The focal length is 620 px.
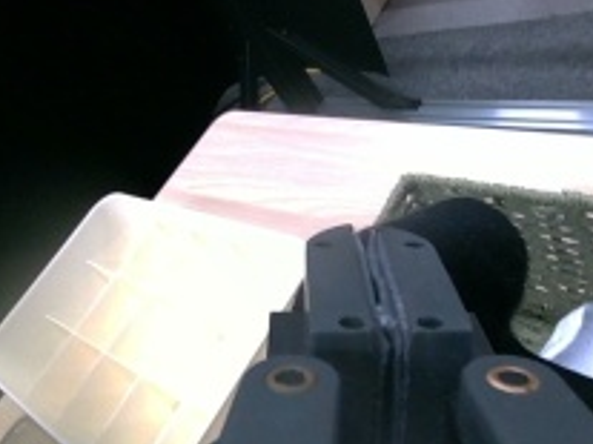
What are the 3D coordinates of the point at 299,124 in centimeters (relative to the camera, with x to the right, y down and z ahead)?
(0.4, -10.1, 65.2)

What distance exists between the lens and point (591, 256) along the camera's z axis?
310mm

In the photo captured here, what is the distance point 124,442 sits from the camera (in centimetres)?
45.0

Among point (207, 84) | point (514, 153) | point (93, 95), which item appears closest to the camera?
point (514, 153)

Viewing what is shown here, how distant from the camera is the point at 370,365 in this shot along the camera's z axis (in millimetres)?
80

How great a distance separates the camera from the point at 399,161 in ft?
1.762

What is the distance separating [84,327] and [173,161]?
118.0cm

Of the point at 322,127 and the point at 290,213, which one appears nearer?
the point at 290,213

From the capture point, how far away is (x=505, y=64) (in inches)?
61.28

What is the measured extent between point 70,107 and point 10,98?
0.453 ft

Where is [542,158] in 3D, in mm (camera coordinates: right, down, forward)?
(181, -46, 455)

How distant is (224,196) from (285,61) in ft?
3.842

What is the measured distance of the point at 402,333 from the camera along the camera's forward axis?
0.080 m

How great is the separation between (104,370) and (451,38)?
1.501 meters

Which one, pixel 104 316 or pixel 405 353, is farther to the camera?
pixel 104 316

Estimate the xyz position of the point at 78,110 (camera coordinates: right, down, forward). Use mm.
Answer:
(-506, -260, 1464)

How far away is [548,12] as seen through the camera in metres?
1.589

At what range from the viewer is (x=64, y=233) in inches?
58.81

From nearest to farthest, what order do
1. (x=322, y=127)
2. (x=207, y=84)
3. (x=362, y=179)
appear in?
1. (x=362, y=179)
2. (x=322, y=127)
3. (x=207, y=84)

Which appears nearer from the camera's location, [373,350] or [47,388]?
[373,350]

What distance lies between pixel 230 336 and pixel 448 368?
0.407m

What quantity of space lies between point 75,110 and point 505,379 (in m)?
1.515

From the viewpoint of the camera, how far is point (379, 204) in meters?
0.520
